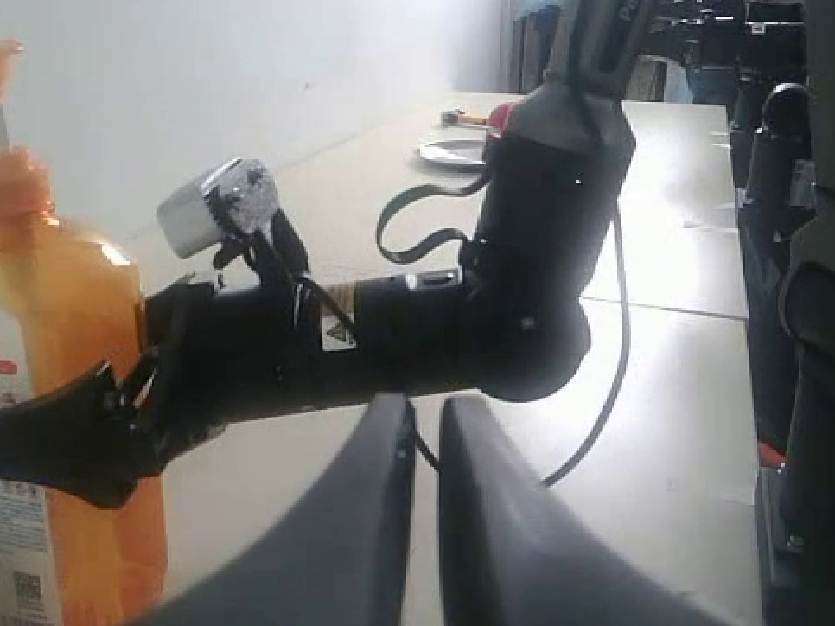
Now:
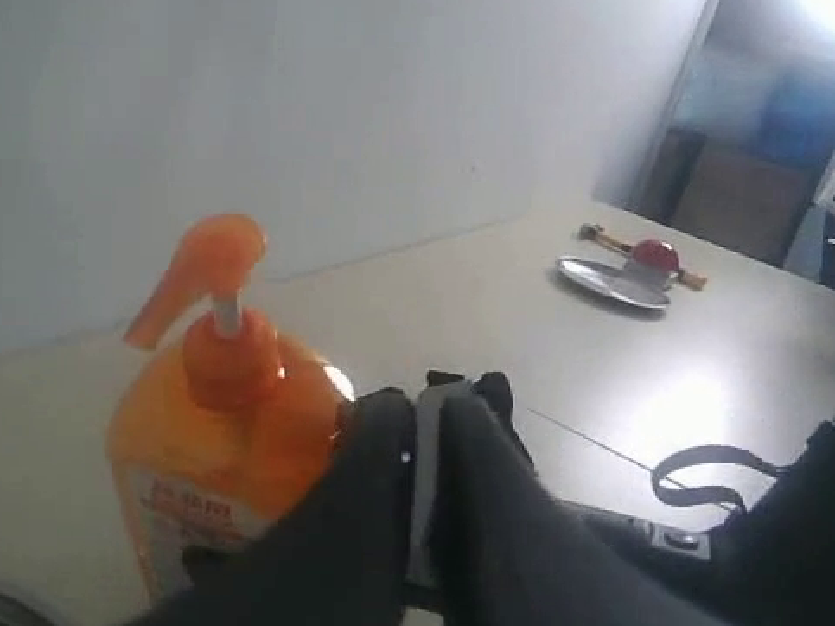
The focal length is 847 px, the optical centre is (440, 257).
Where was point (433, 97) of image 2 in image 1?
[235, 19]
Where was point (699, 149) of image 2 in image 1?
[555, 24]
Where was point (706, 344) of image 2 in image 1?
hidden
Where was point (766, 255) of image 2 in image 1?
[644, 99]
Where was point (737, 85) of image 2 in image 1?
out of view
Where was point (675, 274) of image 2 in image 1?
hidden
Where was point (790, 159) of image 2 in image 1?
hidden
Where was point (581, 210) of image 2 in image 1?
[442, 102]
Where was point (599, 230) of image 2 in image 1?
[459, 114]
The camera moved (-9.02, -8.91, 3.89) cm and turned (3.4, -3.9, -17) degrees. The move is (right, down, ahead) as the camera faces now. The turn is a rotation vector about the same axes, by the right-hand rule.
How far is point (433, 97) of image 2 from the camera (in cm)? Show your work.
Match in image 1: (235, 19)
Lens distortion: small
Corrected for the turn = (235, 19) rotated by (-3.4, 3.9, 17) degrees = (366, 35)
Shift in x = 366 - 433 = -67 px
Pixels from centre = 366 - 440 = -74 px
Depth = (focal length * move right - pixels from centre * move ahead) / shift = (847 * (-9.02) - (-74) * 3.89) / (-67) = (-7639.94 - (-287.86)) / (-67) = -7352.08 / (-67) = 109.7 cm
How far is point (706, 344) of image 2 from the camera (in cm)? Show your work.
Match in image 1: hidden, so can't triangulate
Depth ≈ 120.1 cm
